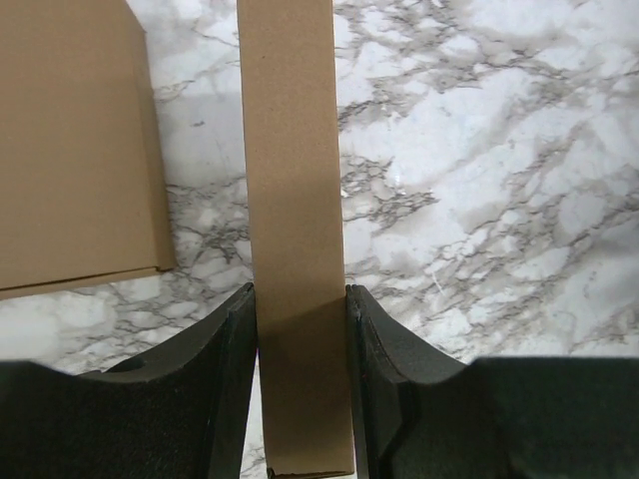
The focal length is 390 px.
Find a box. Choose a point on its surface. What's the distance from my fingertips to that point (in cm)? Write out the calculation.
Where the fingertips would meet: pixel (304, 293), depth ≈ 14.9 cm
Box: pixel (287, 45), depth ≈ 12.3 cm
Ahead = object depth − fingertip depth = 12.3 − 14.9 = -2.6 cm
Right of the fingertips ≈ -0.4 cm
Down from the fingertips ≈ -8.2 cm
Distance = √(ahead² + right² + down²) = √((-2.6)² + (-0.4)² + (-8.2)²) = 8.6 cm
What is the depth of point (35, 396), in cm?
3.5
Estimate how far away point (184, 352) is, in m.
0.082
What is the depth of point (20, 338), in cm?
26.7
